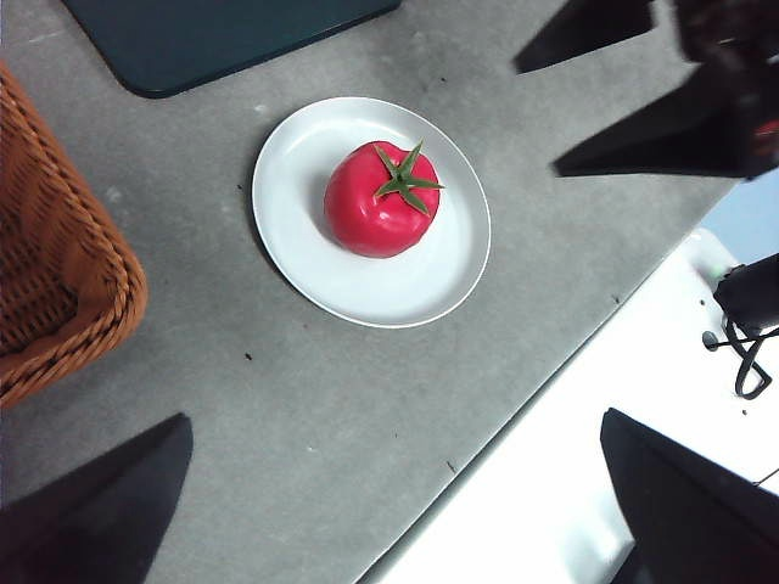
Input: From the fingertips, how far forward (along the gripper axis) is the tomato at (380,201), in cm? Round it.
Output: 25 cm or so.
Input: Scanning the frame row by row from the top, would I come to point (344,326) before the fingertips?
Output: Yes.
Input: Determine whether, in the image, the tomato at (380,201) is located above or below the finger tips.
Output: The tomato at (380,201) appears above the finger tips in the image.
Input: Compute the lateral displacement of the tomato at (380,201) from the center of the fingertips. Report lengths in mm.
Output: Looks like 13 mm to the left.
